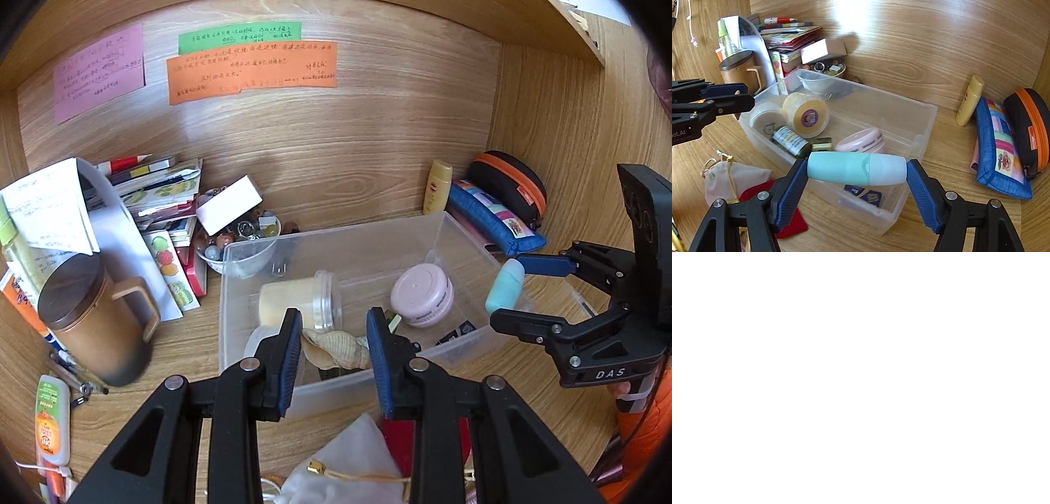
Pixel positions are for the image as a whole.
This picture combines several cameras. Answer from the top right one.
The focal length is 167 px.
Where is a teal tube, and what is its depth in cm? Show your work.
Pixel: (857, 169)
Opposite edges: (856, 185), (858, 152)
Size in pixels = √((858 − 856)² + (185 − 152)²) = 33 px
True size ≈ 2.3 cm
Depth = focal length × true size ÷ size in pixels = 167 × 2.3 ÷ 33 = 11.6 cm
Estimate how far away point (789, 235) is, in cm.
14.7
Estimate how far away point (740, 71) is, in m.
0.273
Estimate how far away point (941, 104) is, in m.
0.322
